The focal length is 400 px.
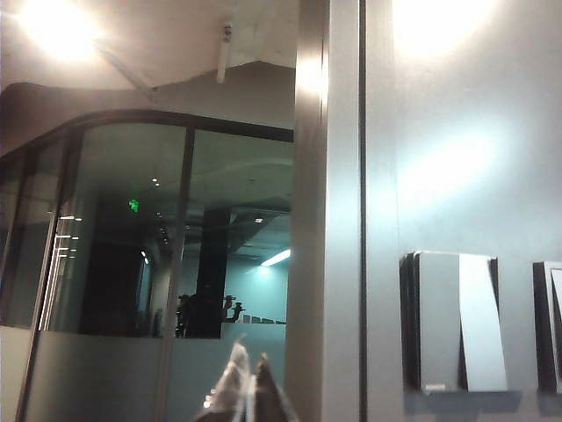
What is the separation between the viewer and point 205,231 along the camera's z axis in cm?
300.0

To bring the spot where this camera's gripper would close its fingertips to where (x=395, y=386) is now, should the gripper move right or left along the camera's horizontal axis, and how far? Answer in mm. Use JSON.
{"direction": "right", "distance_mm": 72}

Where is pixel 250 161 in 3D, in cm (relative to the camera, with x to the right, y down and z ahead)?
(-29.1, -39.1, 306.9)

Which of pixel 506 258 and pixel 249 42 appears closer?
pixel 506 258

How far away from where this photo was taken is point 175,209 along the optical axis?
2.948 meters

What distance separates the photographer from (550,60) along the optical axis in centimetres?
34.9

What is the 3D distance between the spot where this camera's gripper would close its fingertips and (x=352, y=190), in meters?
0.169

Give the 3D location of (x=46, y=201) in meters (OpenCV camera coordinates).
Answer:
(-1.757, -0.075, 2.917)

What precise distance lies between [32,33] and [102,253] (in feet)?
4.762

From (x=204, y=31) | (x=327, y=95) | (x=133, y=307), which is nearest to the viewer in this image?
(x=327, y=95)

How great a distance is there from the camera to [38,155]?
298.0 centimetres

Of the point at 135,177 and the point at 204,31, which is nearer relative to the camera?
the point at 204,31

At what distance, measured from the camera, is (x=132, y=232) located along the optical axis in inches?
113.22

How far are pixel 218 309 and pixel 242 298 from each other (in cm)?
22.6

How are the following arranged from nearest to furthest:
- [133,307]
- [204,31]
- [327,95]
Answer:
[327,95], [204,31], [133,307]

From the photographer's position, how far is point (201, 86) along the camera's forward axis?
246.4 centimetres

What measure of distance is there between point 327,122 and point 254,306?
276.5 cm

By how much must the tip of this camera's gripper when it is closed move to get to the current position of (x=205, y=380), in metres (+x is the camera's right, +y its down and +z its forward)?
(-0.475, 0.937, 2.228)

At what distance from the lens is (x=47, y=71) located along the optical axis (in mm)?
2276

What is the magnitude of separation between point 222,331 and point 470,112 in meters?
2.538

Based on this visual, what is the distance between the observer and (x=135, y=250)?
2.856 m

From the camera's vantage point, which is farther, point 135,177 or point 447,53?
point 135,177

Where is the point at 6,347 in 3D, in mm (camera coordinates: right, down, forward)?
(-1779, 856, 2515)

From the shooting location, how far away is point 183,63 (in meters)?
2.186

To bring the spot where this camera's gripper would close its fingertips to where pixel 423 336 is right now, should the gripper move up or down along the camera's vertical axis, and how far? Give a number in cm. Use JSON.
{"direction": "down", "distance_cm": 3.9}

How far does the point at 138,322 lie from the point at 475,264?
9.175 feet

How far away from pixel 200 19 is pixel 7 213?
7.108 feet
